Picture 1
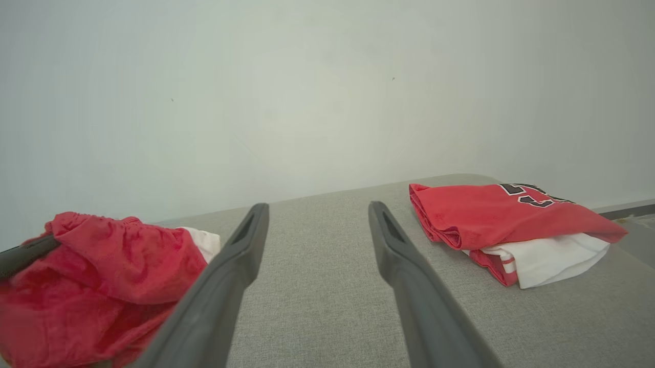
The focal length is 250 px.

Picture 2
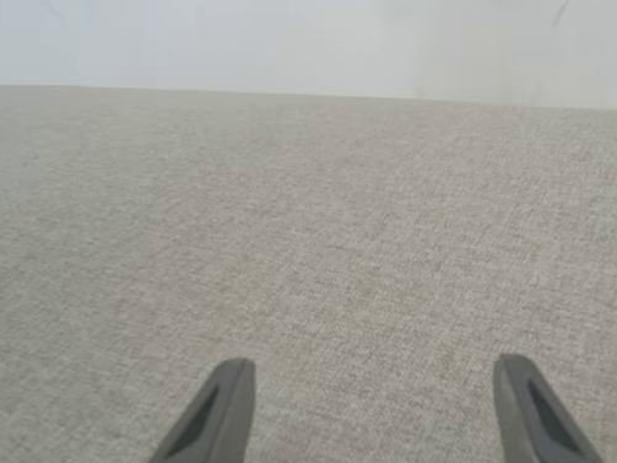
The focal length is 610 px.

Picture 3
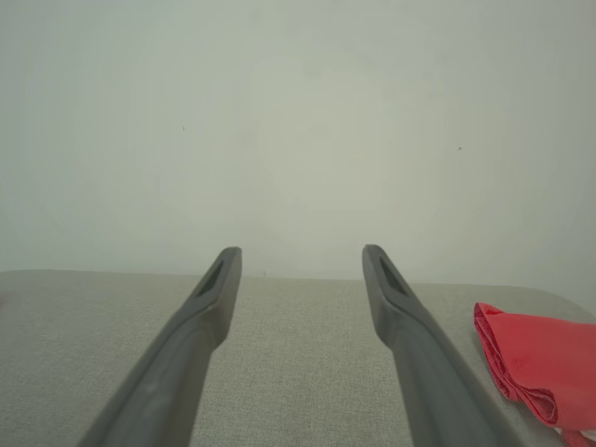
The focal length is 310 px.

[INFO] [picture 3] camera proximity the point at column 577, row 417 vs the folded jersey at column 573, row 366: The point at column 577, row 417.
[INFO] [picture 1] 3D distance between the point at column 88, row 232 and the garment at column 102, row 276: 41 mm.
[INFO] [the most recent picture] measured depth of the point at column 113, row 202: 728 mm.
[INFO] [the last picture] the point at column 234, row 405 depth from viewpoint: 243 mm.
